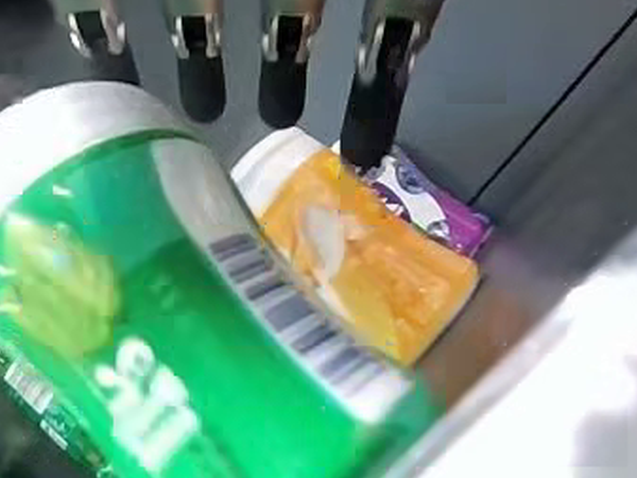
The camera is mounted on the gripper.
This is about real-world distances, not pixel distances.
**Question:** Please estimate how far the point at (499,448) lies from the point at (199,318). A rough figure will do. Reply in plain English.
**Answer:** approx 58mm

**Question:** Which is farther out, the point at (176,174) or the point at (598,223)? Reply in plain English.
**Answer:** The point at (598,223), I'd say.

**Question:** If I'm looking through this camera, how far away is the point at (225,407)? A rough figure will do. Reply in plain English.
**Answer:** About 93mm from the camera.

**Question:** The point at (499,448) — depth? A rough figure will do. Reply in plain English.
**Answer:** Maybe 112mm.

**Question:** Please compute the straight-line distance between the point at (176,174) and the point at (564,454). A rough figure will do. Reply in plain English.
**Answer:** I'd say 84mm.

